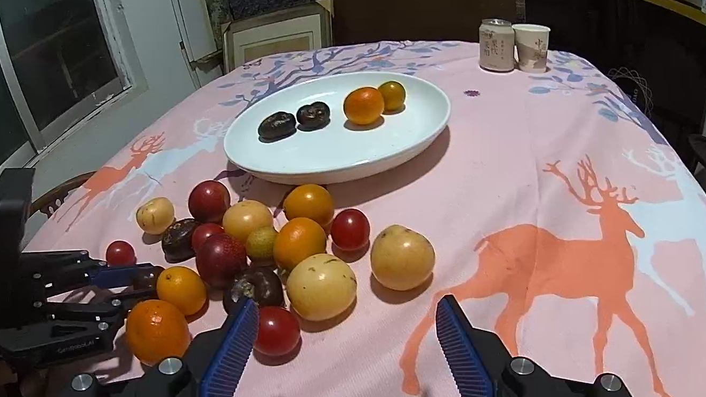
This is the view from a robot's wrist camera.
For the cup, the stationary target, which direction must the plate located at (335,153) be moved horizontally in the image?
right
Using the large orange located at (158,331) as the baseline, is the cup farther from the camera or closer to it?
farther
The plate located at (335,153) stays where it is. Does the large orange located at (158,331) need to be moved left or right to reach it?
right
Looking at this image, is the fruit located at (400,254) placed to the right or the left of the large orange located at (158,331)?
right
